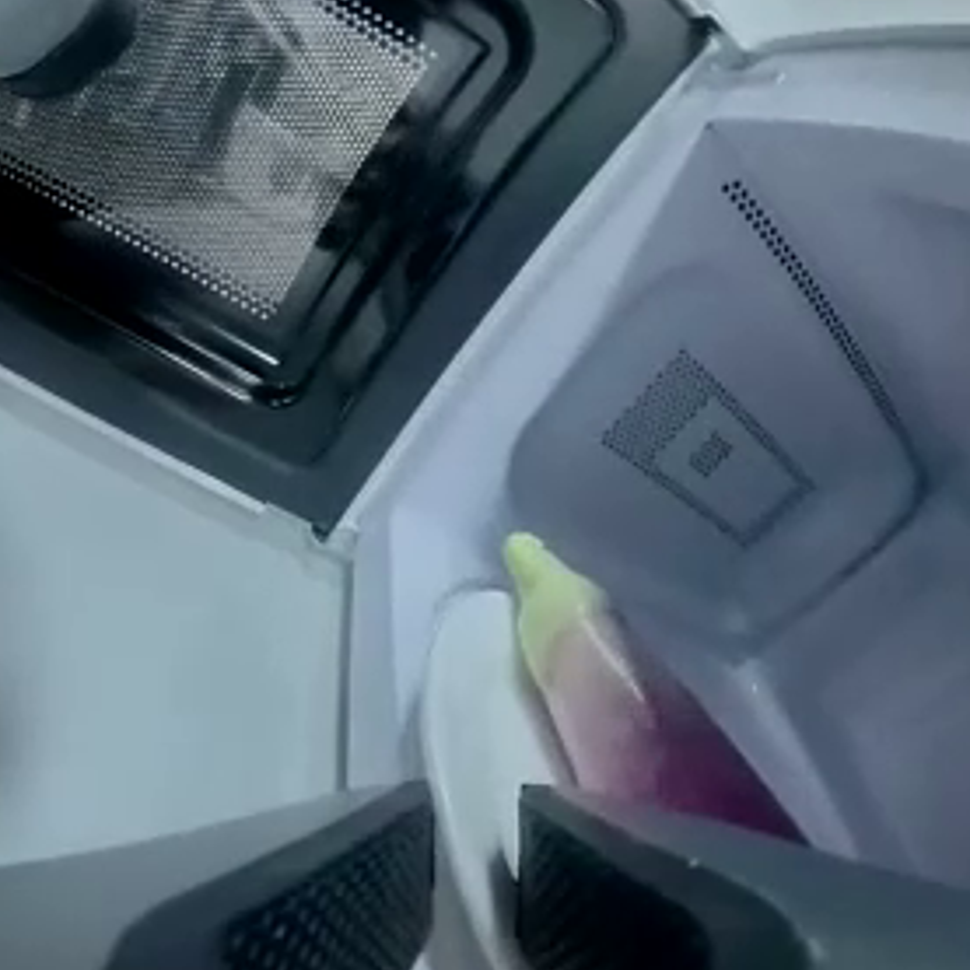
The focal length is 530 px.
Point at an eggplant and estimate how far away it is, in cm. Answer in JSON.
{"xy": [611, 684], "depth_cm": 13.9}
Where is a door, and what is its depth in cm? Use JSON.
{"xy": [183, 85], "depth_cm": 12.9}
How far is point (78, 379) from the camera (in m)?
0.172
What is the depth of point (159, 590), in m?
0.175
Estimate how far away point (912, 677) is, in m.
0.247
